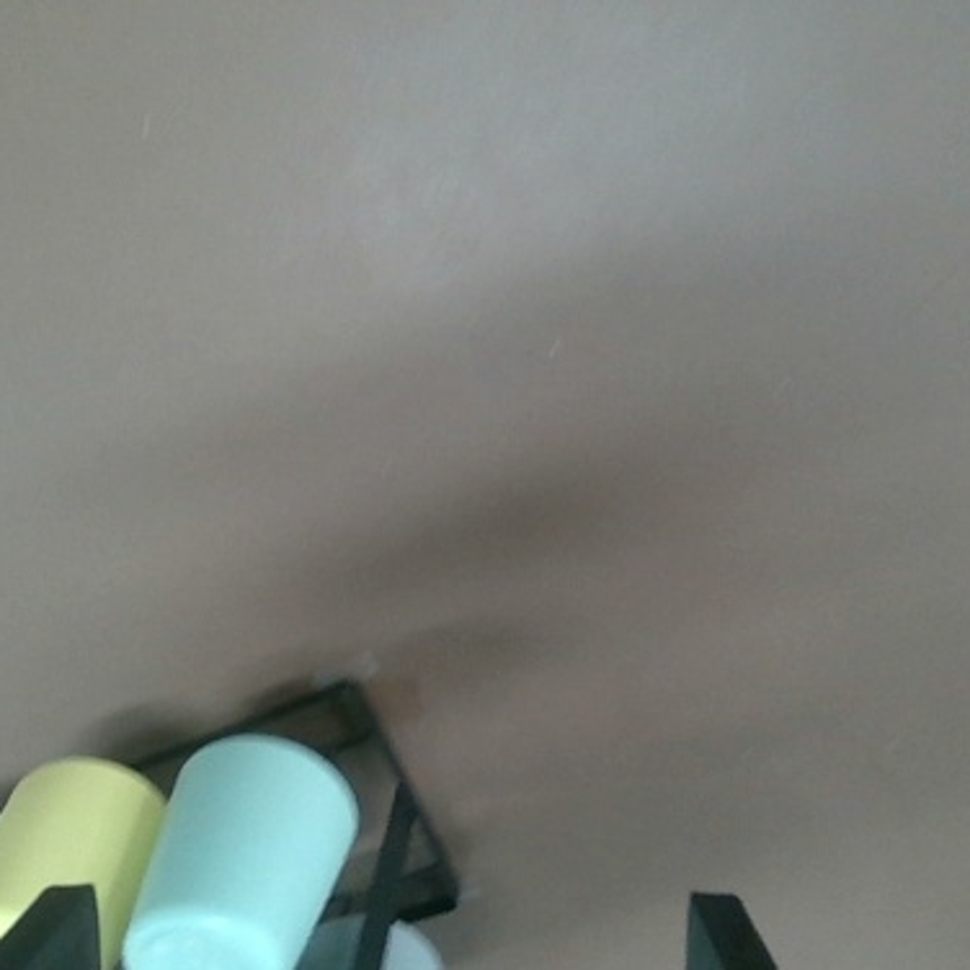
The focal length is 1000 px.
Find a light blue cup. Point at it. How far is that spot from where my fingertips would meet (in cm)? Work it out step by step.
Where the fingertips would meet: pixel (402, 914), depth: about 16.4 cm
Light blue cup: pixel (264, 816), depth: about 36.1 cm
Forward = object depth - fingertip depth = 36.1 - 16.4 = 19.7 cm
Right of the fingertips: about -6.3 cm
Down from the fingertips: about 3.6 cm
Total distance = sqrt(forward^2 + right^2 + down^2) = sqrt(19.7^2 + (-6.3)^2 + 3.6^2) = 21.0 cm
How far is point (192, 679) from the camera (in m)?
0.481
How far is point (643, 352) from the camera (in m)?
0.424
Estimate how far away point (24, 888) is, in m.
0.344
